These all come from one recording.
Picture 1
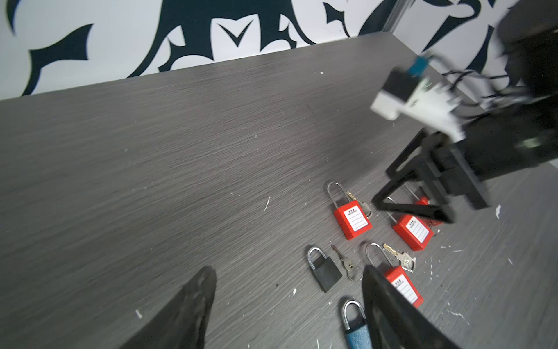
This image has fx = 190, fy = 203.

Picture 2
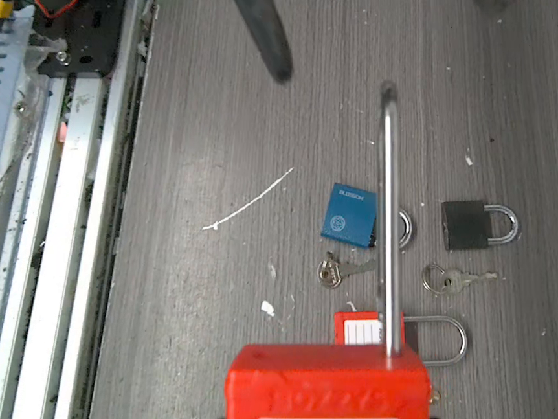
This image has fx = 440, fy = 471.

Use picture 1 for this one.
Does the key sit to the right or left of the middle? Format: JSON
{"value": "right"}
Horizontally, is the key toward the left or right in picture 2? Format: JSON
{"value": "right"}
